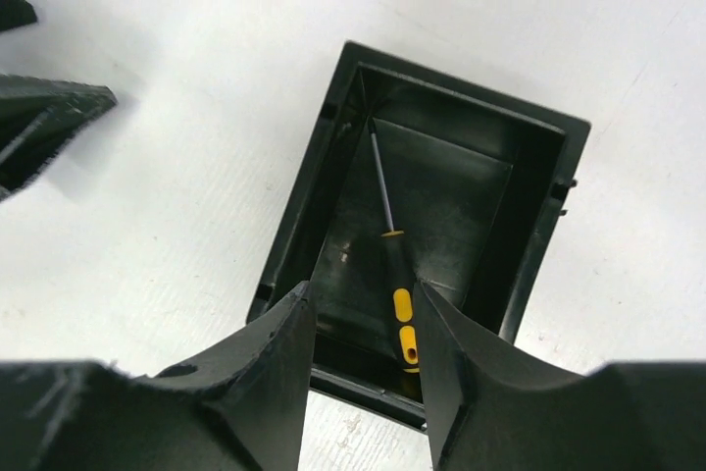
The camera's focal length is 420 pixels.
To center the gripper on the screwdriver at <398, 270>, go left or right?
Hmm, right.
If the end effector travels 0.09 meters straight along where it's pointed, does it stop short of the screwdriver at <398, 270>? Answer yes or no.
No
